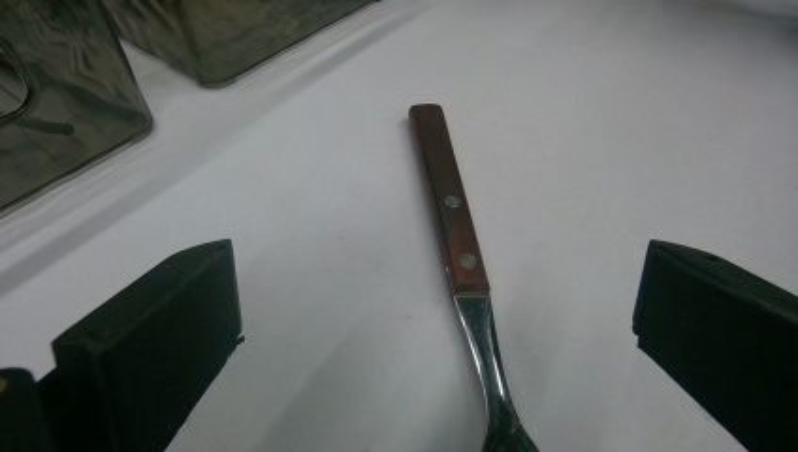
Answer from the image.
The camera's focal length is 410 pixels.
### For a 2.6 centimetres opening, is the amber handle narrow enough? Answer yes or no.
yes

